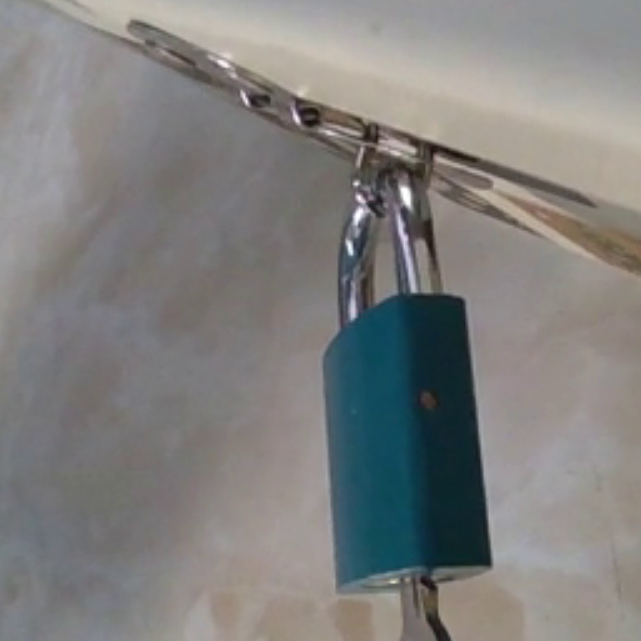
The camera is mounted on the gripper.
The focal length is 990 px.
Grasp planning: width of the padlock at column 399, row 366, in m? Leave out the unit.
0.013
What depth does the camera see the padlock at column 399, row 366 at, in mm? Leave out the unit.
86
